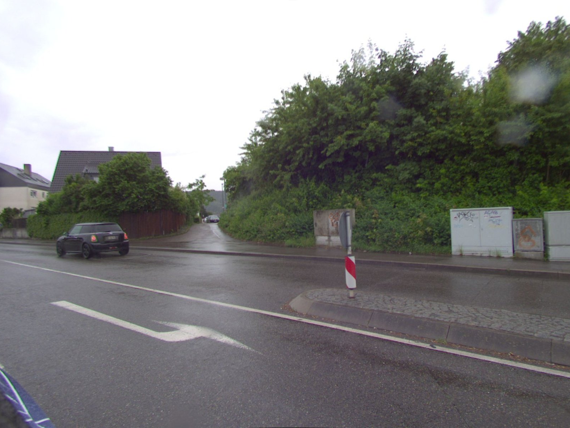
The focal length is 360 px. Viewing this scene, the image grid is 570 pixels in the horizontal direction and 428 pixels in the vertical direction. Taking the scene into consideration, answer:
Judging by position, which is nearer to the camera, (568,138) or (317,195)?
(568,138)

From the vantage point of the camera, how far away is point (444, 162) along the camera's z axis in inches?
599

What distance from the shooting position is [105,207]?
23279 mm

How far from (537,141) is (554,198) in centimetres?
216

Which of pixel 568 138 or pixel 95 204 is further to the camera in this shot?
pixel 95 204

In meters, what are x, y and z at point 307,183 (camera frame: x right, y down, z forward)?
(1.12, -1.46, 17.45)

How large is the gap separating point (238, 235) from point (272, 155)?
4.74 meters

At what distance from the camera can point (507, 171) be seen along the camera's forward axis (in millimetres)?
13791

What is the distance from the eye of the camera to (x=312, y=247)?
15.5 meters

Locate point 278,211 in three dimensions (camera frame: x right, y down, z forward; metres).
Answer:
(-0.32, -0.13, 18.89)

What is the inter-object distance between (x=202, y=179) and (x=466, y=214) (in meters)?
40.4

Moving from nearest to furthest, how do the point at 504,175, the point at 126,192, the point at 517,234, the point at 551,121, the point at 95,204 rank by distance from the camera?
the point at 517,234, the point at 551,121, the point at 504,175, the point at 126,192, the point at 95,204

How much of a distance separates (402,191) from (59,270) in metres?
12.9

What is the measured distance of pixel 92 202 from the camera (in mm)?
23169

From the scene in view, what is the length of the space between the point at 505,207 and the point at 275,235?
962 centimetres

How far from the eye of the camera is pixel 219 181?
2904cm

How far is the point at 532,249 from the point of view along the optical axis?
415 inches

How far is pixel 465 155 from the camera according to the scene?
49.8 feet

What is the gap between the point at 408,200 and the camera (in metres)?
14.1

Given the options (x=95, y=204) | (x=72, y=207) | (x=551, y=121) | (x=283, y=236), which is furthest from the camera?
(x=72, y=207)

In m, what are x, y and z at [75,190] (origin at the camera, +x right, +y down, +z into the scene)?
(-14.40, -1.56, 24.89)

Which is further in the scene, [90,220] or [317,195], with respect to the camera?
[90,220]

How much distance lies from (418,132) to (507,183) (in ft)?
13.1
